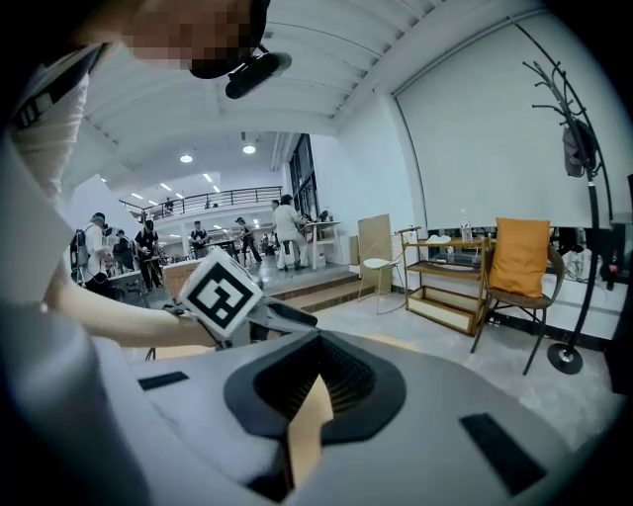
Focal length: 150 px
Between the point at (380, 309) and the point at (329, 178), what's closest to the camera?

The point at (380, 309)

Between the point at (250, 188) and the point at (374, 276), what's closest to the camera?

The point at (374, 276)

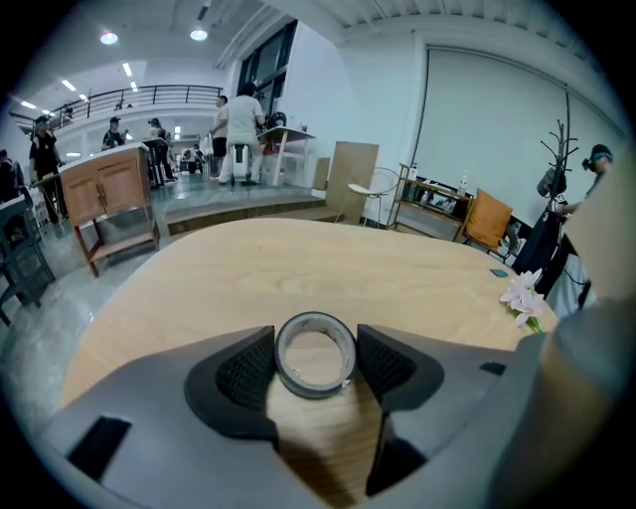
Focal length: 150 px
Between the point at (228, 164) and the point at (214, 330), what's closest to the camera?

The point at (214, 330)

Between the point at (282, 178) and the point at (380, 212), what's closest to the camera?

The point at (380, 212)

